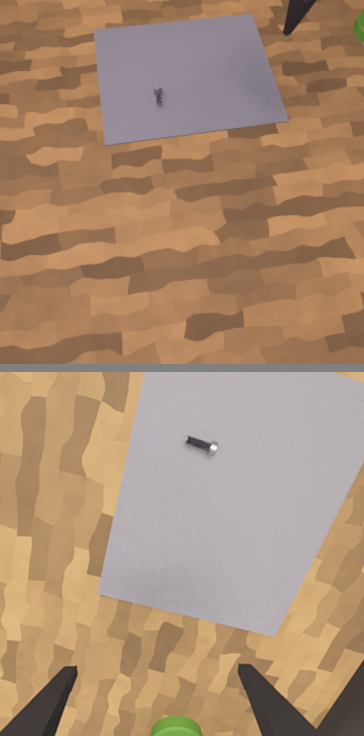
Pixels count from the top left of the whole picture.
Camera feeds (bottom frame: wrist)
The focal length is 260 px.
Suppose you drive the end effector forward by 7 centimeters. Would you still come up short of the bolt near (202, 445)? yes
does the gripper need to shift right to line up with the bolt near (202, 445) yes
